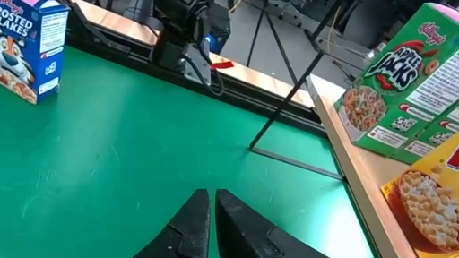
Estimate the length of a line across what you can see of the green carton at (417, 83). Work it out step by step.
Real size ≈ 7.9 cm
Edge pixels: (382, 51), (446, 109)
Apparent size = √((446 - 382)² + (109 - 51)²) = 86 px
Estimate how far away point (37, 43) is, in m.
0.304
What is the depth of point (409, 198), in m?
0.220
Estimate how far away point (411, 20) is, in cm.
26.5
